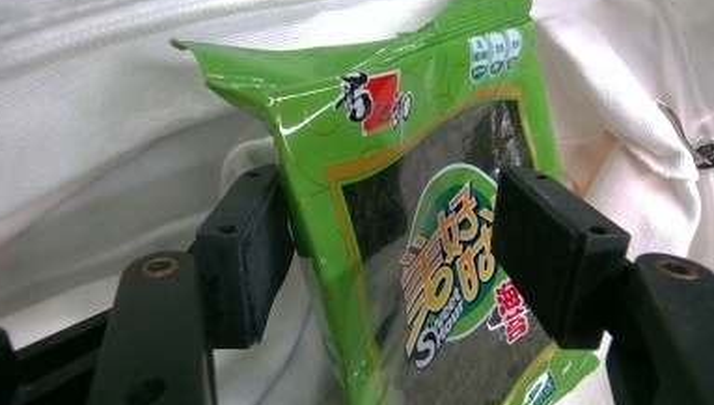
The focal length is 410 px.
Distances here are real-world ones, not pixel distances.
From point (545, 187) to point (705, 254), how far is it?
110 millimetres

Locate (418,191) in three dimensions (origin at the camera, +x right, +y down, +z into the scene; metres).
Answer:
(0.015, -0.003, 0.096)

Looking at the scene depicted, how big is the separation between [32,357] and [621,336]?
9.7cm

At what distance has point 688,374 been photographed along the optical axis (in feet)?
0.166

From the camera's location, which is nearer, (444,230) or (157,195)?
(444,230)

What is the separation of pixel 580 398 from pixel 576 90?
0.123 metres

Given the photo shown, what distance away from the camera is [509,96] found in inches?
4.48

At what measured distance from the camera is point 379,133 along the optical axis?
0.088 m

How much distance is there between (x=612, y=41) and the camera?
15.3cm

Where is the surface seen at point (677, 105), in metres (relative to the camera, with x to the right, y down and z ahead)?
(0.126, -0.038, 0.154)

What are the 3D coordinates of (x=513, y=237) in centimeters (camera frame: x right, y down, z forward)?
(3.6, 0.8, 9.3)

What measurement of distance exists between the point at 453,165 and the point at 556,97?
0.311ft

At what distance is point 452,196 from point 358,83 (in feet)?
0.124

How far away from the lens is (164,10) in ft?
0.276

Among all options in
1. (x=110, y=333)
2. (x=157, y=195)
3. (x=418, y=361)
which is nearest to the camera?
(x=110, y=333)

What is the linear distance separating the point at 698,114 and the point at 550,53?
6.1 cm

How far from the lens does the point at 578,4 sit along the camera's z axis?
14.8cm

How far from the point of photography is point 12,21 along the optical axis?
0.067 meters

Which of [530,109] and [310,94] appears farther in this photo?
[530,109]

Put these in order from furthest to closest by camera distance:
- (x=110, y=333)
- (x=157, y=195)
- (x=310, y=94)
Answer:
(x=157, y=195) → (x=310, y=94) → (x=110, y=333)

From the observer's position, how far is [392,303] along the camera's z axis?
96 millimetres

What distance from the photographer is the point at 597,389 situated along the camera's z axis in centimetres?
16.3

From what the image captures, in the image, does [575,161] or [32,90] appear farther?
[575,161]
